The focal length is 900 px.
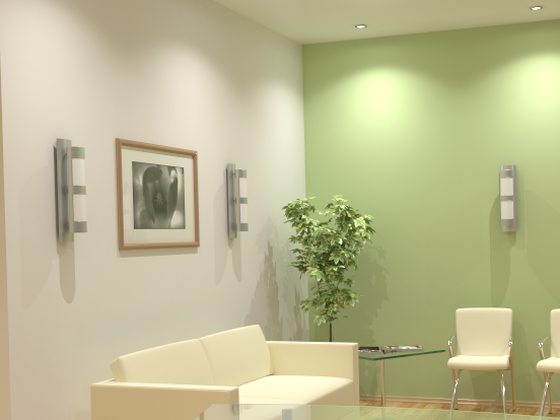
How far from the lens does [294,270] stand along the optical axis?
27.1 feet

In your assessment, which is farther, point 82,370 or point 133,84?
point 133,84

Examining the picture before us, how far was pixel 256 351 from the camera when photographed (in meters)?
6.55

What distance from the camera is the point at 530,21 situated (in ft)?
25.3

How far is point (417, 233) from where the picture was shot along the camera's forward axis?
810 cm

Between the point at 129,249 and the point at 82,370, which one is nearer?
the point at 82,370

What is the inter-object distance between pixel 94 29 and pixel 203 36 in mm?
1370

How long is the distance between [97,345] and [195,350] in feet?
2.18

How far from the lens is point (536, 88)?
25.2ft

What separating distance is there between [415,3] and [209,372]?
332cm

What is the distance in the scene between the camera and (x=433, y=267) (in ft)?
26.3

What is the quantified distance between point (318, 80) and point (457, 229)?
193 cm

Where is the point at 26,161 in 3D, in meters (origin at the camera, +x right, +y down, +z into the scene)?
(-1.35, -0.25, 4.97)

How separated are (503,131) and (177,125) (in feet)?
9.86

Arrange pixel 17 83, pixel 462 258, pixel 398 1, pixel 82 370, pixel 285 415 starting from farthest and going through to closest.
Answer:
1. pixel 462 258
2. pixel 398 1
3. pixel 82 370
4. pixel 17 83
5. pixel 285 415

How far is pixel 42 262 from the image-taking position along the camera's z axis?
5.05m

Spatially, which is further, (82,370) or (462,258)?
(462,258)

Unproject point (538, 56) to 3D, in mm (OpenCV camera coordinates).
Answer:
(2227, -1327, 7683)

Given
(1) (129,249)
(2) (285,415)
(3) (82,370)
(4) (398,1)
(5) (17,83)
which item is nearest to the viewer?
(2) (285,415)

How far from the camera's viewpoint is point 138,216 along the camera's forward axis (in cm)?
593

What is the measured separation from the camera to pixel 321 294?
7.87 meters

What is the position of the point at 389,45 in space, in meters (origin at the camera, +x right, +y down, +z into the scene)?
(1.00, -1.50, 8.24)

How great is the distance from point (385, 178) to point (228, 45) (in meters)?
1.98
